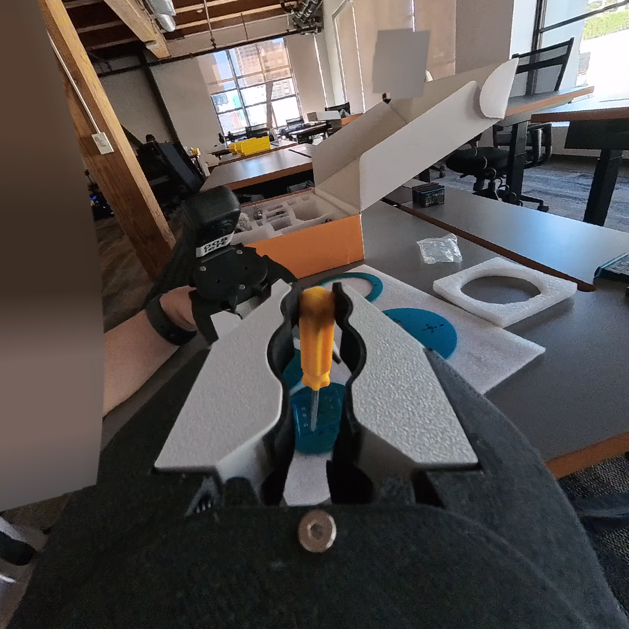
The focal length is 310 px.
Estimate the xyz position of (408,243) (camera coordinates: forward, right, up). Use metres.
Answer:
(0.594, 0.181, 0.138)

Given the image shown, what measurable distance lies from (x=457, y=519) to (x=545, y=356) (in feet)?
1.044

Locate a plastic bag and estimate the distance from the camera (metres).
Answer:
(438, 248), 0.517 metres

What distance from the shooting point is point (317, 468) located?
251 mm

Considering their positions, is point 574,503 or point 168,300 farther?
point 574,503

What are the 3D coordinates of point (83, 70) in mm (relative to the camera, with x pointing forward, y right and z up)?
(2079, -1514, 1606)

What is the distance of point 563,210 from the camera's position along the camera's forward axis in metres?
2.193

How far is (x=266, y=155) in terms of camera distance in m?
2.434

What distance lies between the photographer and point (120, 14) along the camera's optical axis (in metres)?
4.652

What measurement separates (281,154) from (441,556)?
2415 millimetres

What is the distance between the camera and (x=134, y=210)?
2.500 metres

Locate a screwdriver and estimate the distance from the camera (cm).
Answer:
[314, 340], 14.9 cm

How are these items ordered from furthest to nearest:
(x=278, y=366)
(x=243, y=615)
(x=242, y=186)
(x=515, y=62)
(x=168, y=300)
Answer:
(x=242, y=186), (x=515, y=62), (x=168, y=300), (x=278, y=366), (x=243, y=615)

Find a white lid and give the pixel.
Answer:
(423,143)

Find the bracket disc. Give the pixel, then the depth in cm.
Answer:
(316, 425), 28.1 cm

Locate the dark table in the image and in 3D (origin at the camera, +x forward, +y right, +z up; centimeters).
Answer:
(593, 364), at (27.8, 25.5, -4.6)

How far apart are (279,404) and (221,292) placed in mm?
236

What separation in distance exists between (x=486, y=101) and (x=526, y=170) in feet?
11.632

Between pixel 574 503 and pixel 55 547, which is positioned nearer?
pixel 55 547

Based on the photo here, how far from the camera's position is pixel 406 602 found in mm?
43

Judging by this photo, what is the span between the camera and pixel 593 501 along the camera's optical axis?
76.2 cm

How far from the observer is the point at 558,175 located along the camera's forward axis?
2.826 metres
